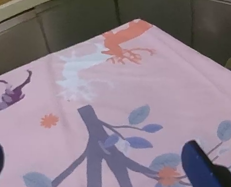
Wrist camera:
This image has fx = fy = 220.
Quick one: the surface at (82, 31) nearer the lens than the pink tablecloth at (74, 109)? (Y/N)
N
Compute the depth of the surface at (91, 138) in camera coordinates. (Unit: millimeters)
297 millimeters
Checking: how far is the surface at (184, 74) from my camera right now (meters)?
0.379 meters
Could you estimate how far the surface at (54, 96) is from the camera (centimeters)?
37.9 centimeters
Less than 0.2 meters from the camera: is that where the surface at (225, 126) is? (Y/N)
N
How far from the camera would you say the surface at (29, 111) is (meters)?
0.356 meters
